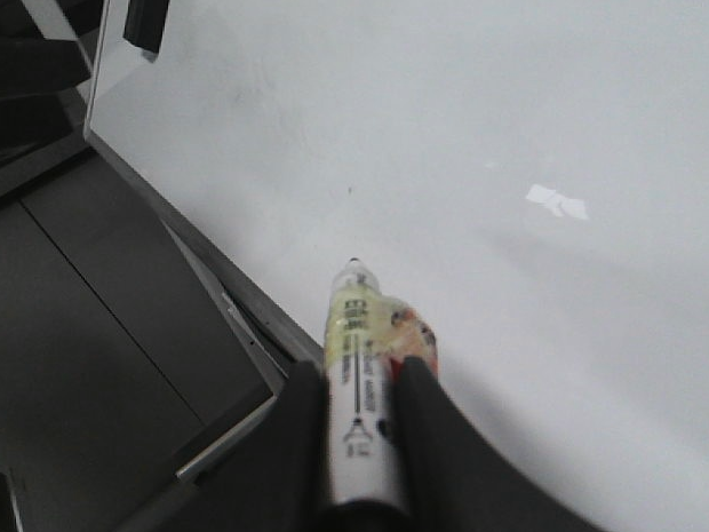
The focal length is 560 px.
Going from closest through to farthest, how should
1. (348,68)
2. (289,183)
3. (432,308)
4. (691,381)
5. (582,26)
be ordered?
(691,381), (582,26), (432,308), (348,68), (289,183)

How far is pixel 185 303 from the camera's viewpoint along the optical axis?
44.52 inches

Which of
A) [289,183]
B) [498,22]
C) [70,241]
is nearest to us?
[498,22]

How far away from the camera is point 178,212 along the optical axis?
1.856 feet

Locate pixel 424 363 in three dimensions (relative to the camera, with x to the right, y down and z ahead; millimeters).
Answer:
(14, 19, 111)

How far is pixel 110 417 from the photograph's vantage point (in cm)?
115.6

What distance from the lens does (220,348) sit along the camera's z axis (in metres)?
1.225

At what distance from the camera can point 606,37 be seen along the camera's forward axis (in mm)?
224

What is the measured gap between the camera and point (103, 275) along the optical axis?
1.021 meters

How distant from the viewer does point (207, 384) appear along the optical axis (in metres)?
1.252

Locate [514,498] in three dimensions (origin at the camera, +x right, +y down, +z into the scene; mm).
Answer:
(19, 28, 69)

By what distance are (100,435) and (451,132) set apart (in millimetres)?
1124

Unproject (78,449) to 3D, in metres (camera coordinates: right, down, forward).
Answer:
(-0.556, 0.368, 1.153)

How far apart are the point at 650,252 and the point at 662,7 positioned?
9.2cm

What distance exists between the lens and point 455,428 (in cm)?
8.6

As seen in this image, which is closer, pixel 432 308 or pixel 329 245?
pixel 432 308

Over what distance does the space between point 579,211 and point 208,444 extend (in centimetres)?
124.5

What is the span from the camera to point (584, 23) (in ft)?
0.761

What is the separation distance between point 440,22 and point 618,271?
161 mm

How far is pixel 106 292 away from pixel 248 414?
18.90 inches

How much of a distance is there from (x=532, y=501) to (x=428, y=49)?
275 millimetres

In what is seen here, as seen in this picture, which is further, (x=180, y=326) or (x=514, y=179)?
(x=180, y=326)

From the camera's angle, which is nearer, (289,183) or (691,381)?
(691,381)
